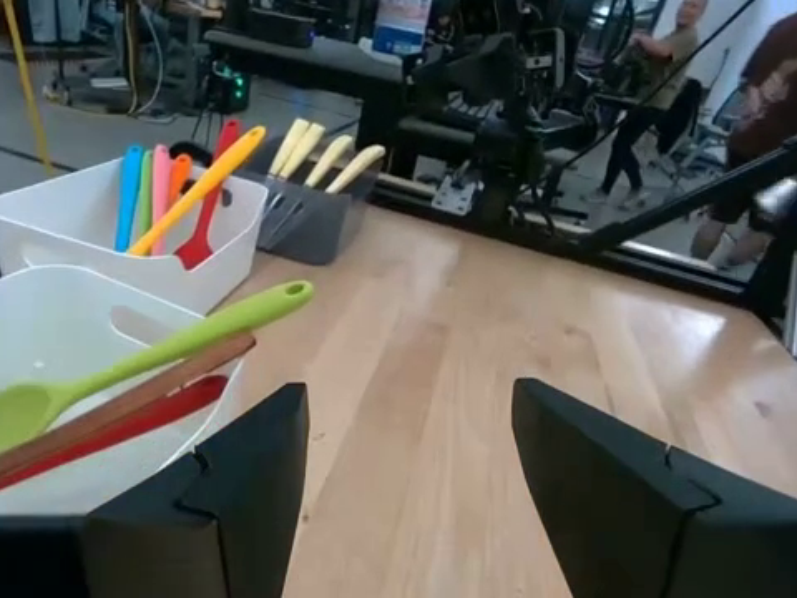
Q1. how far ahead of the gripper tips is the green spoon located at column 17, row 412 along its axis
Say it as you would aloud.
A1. One hundred thirty-seven millimetres.

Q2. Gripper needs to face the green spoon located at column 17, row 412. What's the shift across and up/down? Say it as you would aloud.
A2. Left by one hundred eighty-two millimetres; down by eighty-eight millimetres.

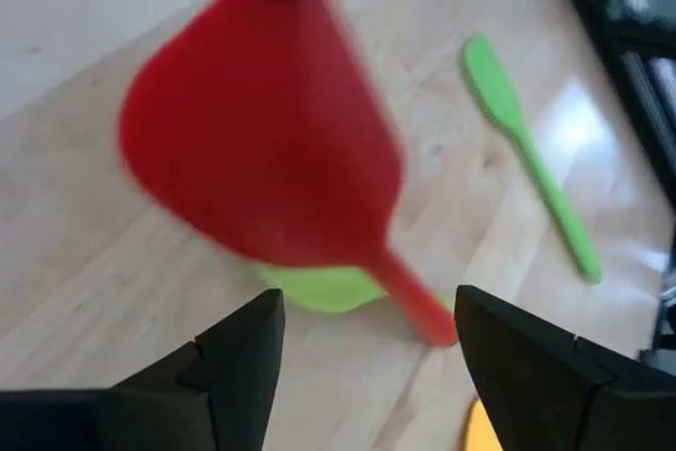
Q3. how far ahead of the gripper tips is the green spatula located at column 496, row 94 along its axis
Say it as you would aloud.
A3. One hundred eighty-five millimetres.

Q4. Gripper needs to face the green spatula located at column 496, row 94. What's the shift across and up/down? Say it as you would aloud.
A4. Right by one hundred millimetres; up by forty-eight millimetres.

